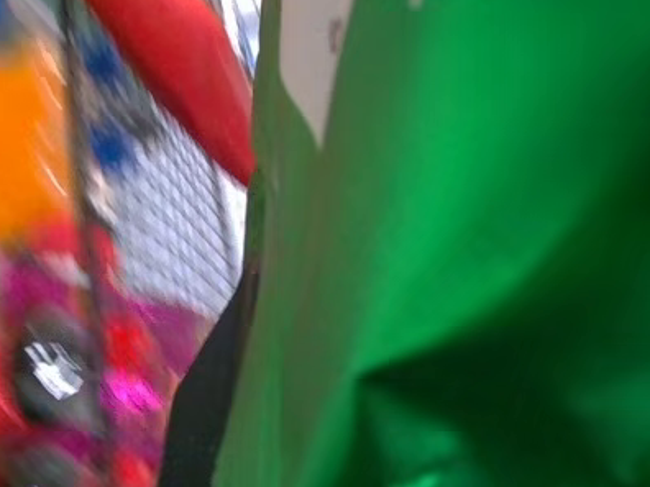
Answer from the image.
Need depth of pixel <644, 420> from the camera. About 55 mm
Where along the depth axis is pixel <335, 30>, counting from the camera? About 68 mm
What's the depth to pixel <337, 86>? About 68 mm
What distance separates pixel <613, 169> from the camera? About 50 mm
